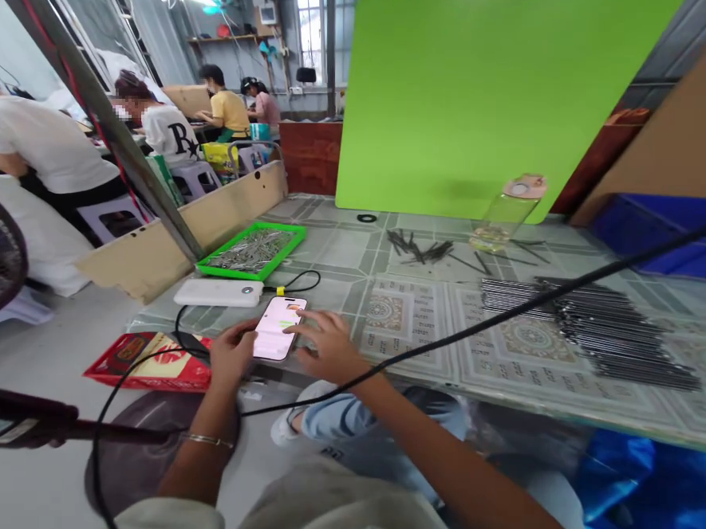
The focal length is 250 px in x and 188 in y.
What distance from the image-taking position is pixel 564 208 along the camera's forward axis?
2.550ft

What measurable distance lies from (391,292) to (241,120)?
3.02m

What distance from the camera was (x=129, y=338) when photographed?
1008 millimetres

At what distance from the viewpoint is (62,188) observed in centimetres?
121.4

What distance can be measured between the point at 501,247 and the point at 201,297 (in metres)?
0.71

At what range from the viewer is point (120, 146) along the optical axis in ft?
1.05

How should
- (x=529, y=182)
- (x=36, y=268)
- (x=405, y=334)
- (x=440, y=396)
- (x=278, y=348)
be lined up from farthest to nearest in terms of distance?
(x=36, y=268)
(x=440, y=396)
(x=529, y=182)
(x=405, y=334)
(x=278, y=348)

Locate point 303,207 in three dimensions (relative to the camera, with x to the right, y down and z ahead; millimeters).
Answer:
(-171, -255, 835)

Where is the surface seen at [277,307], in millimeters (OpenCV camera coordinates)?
(-139, 103, 438)

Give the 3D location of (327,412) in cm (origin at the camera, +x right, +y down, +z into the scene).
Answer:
(-6.5, 49.2, 60.9)

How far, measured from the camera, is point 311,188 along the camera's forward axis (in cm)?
89.4

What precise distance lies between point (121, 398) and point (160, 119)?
7.232 feet

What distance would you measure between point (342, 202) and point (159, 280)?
596 mm

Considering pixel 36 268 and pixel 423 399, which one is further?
pixel 36 268

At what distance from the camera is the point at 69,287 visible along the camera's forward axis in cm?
138.5

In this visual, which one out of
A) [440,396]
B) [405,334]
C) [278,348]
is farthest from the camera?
[440,396]

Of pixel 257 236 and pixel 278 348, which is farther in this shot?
pixel 257 236

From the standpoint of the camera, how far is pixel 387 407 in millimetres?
281

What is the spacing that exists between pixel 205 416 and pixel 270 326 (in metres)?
0.17

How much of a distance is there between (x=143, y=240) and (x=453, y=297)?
59.0 centimetres

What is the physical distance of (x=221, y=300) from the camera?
0.43 metres

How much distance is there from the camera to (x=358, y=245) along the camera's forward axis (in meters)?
0.65

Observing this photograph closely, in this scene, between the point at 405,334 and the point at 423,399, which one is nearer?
the point at 405,334
